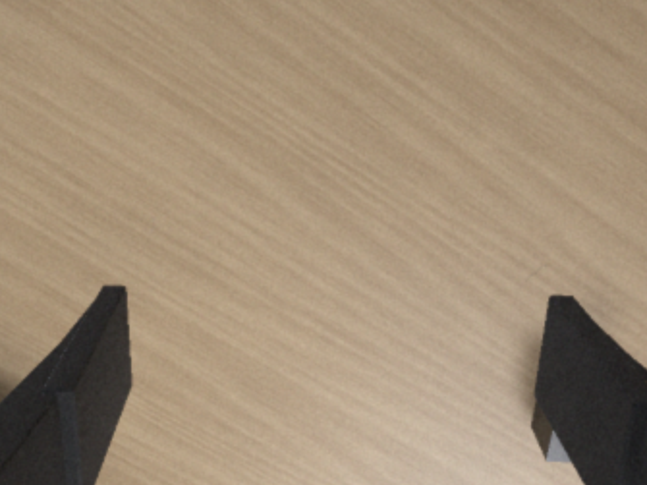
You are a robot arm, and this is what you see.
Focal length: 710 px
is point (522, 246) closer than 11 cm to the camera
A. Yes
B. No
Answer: B
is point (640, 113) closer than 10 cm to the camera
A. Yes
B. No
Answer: B
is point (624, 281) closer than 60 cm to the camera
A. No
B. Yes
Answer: B
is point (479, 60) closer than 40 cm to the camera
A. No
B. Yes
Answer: B
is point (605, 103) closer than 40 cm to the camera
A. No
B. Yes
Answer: B
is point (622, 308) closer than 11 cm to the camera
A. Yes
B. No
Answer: B
